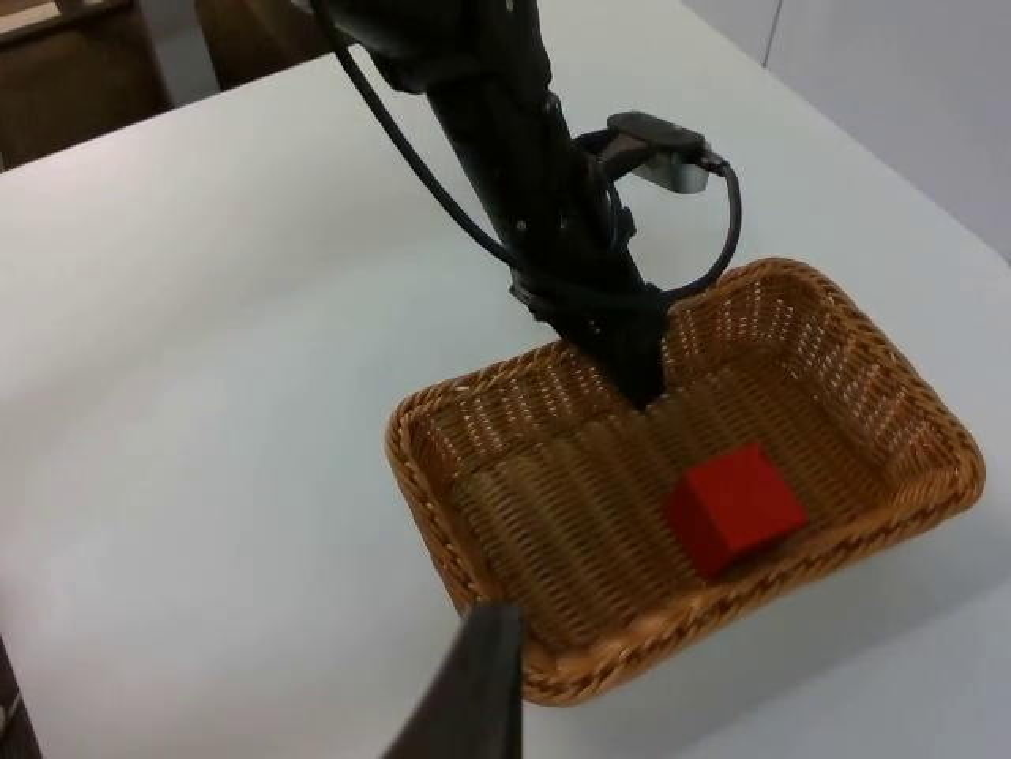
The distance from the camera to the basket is 47 cm.
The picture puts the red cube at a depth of 50 cm.
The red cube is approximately 7 cm in width.
